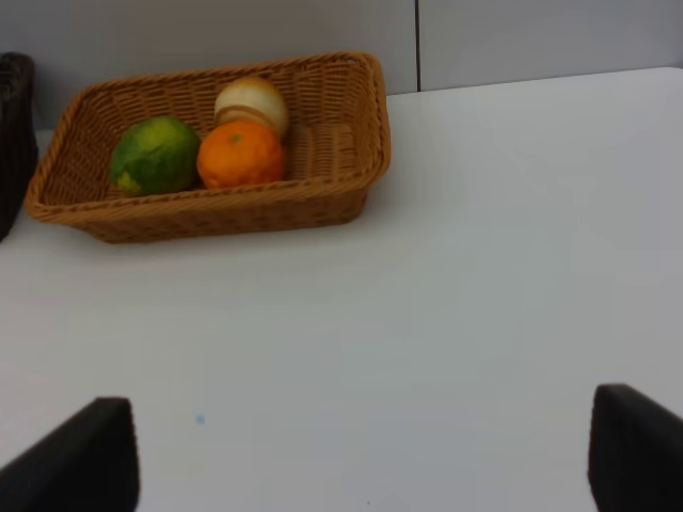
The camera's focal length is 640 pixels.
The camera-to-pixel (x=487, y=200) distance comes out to 55 centimeters.
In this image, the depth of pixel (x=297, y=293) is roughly 50 centimeters.
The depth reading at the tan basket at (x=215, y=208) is 49 centimeters.
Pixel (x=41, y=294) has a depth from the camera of 53 centimeters.
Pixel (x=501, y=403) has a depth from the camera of 42 centimeters.
